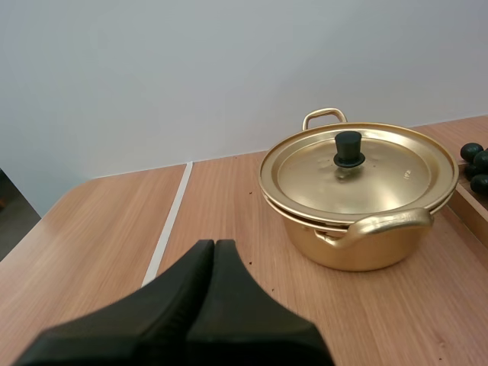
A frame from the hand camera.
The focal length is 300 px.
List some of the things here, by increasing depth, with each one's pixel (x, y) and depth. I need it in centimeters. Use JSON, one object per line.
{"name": "gold metal pot", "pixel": [355, 196], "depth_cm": 23.5}
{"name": "gold pot lid", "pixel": [343, 173], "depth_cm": 25.9}
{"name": "wooden tray", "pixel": [471, 207], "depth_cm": 27.0}

